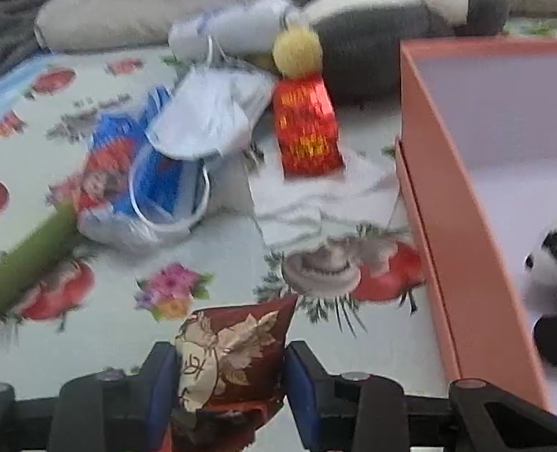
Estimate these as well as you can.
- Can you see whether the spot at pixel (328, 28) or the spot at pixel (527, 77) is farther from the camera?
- The spot at pixel (328, 28)
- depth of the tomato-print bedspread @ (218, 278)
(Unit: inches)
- About 15.5 inches
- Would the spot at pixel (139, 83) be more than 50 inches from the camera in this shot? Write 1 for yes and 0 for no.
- 0
